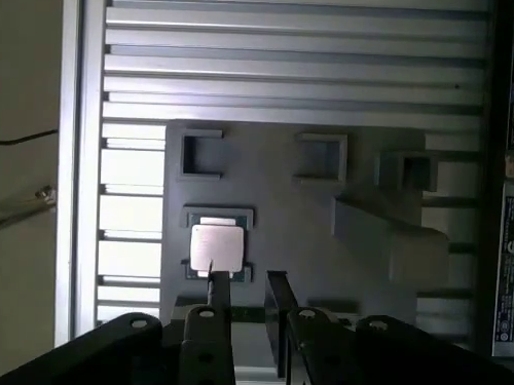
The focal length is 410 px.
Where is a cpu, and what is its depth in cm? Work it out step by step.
Pixel: (216, 245)
Edge pixels: (190, 249), (244, 249)
Size in the image = 244 − 190 = 54 px
Actual size ≈ 4.3 cm
Depth = focal length × actual size / size in the image = 410 × 4.3 / 54 = 32.6 cm
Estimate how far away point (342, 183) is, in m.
0.299
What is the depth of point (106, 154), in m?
0.346
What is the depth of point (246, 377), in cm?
34.9
